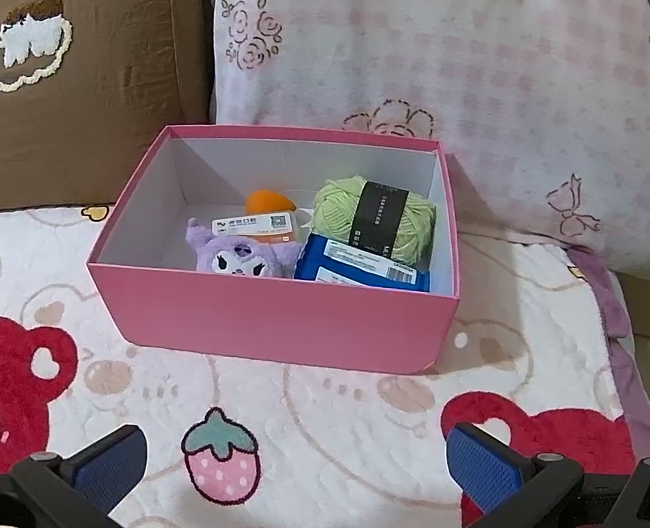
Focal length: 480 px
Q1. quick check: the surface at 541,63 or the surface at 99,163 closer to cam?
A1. The surface at 541,63.

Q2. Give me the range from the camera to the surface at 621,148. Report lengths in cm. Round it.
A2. About 43cm.

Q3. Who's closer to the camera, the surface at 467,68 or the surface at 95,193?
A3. The surface at 467,68.

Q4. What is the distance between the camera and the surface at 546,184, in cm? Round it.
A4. About 47cm.

